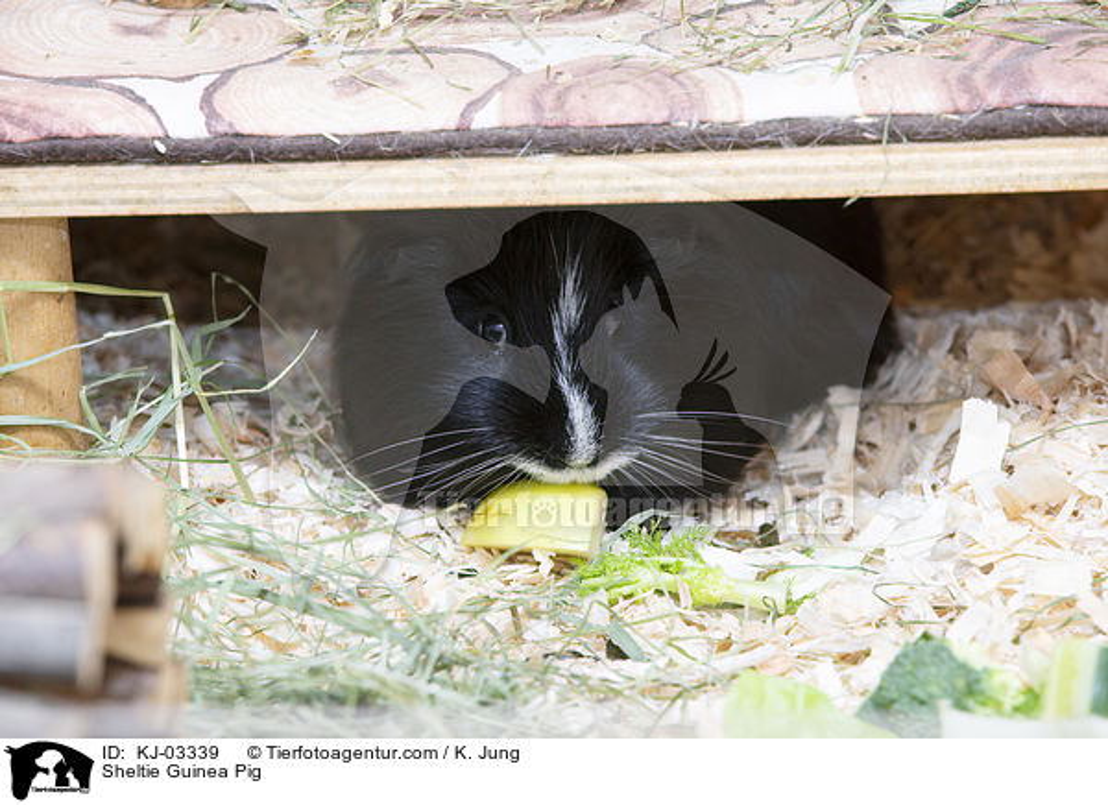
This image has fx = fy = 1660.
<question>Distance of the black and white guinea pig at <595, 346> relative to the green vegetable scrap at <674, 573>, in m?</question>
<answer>0.071 m.</answer>
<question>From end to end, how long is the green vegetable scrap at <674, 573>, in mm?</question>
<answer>59 mm.</answer>
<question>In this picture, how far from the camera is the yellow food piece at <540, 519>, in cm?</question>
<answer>50.1 cm.</answer>
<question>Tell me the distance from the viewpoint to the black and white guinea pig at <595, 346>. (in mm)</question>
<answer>490 mm.</answer>
